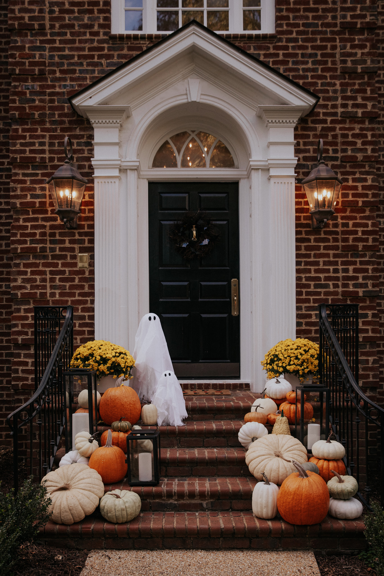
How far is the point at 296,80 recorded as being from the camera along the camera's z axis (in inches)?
195

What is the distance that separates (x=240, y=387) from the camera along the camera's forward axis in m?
5.01

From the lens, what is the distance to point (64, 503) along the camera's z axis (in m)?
2.99

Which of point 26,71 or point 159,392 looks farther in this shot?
point 26,71

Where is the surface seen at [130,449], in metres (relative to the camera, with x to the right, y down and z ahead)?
(-0.48, 1.28, 3.32)

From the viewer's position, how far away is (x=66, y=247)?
4.83 m

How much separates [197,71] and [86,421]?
405 centimetres

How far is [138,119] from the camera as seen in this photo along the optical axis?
4910 millimetres

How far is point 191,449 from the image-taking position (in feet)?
12.5

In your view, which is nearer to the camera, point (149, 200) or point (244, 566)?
point (244, 566)

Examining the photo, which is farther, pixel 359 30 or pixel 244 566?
pixel 359 30

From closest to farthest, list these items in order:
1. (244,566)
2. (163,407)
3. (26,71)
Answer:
(244,566)
(163,407)
(26,71)

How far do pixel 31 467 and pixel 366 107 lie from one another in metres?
5.09

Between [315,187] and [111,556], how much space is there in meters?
3.85

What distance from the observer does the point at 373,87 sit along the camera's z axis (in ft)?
16.2

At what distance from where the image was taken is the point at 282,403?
4035mm

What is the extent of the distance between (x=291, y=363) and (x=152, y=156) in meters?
3.02

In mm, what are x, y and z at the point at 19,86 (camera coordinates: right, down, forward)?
(-1998, -2335, 4863)

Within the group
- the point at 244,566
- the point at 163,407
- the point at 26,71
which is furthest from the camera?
the point at 26,71

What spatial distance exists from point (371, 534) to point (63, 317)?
3130 mm

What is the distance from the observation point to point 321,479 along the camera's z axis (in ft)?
9.95

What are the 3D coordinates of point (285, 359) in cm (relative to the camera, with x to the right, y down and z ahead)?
(92, 71, 415)

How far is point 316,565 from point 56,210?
3.90 m
